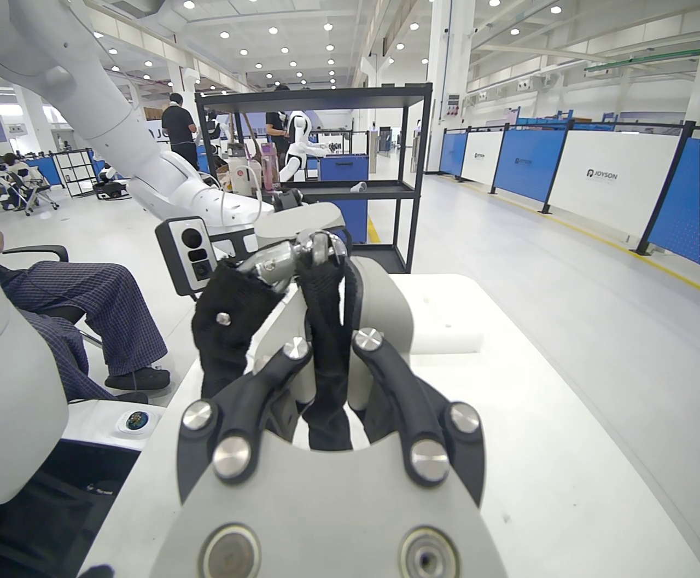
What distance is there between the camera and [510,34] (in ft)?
14.149

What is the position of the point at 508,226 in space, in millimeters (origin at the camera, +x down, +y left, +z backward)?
(-643, -1937, -2881)

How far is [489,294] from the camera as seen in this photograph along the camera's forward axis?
170.1cm

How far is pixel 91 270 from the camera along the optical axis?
31.85 inches

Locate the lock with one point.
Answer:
[279, 262]

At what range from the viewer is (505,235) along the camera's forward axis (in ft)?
8.687

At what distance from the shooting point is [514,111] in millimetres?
4259

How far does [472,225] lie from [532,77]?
12.945 ft

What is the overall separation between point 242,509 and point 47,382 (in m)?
0.475

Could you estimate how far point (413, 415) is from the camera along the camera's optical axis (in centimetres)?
6.9

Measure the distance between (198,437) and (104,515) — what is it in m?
0.754

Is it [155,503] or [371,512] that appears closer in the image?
[371,512]

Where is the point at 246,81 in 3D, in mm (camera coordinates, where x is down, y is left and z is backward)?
(-4568, 2057, -5716)

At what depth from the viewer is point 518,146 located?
3.515 meters

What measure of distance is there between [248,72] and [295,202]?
7364 mm

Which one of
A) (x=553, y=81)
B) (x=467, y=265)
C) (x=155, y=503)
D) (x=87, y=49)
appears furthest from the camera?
(x=553, y=81)

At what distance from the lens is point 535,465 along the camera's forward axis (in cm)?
28.5

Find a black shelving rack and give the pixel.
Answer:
(421, 164)

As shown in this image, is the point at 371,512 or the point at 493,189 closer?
the point at 371,512
